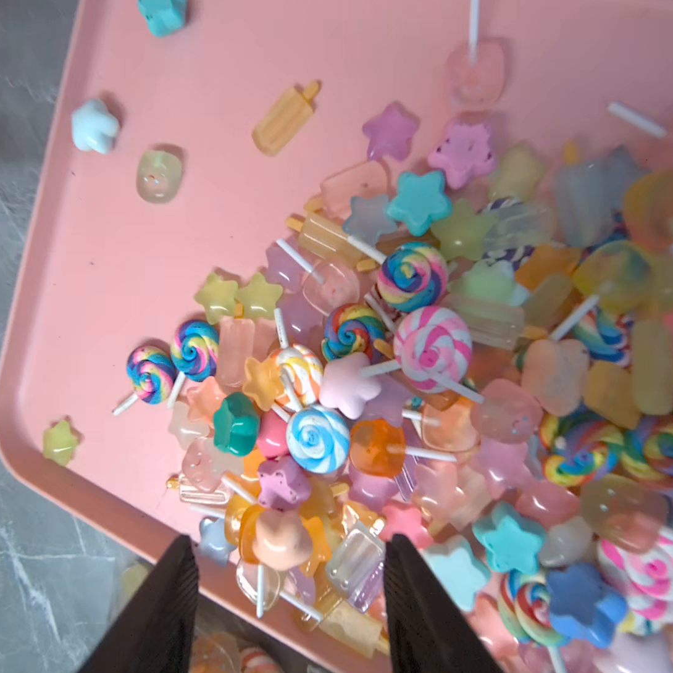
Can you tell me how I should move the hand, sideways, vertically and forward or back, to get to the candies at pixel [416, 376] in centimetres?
right: 4.2, up: 0.8 and forward: 5.8
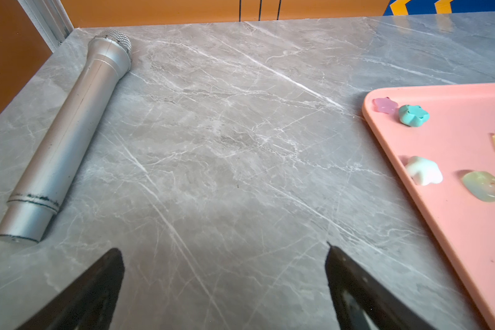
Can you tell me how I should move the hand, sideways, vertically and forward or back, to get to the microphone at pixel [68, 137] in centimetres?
left: 13.4, up: 0.9 and forward: 9.9
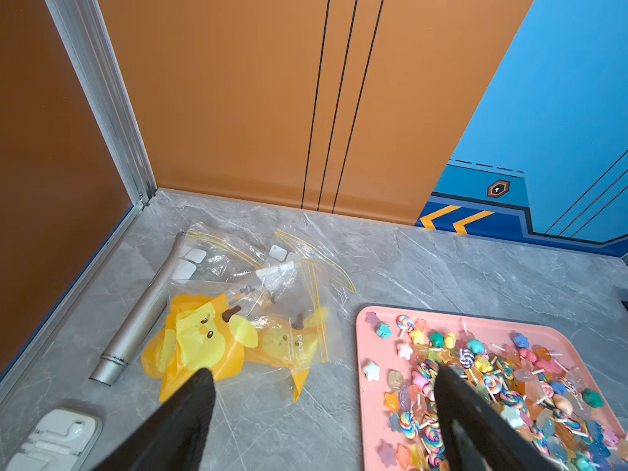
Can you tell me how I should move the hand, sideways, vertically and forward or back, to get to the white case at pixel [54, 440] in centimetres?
left: 27.3, down: 20.7 and forward: 8.6
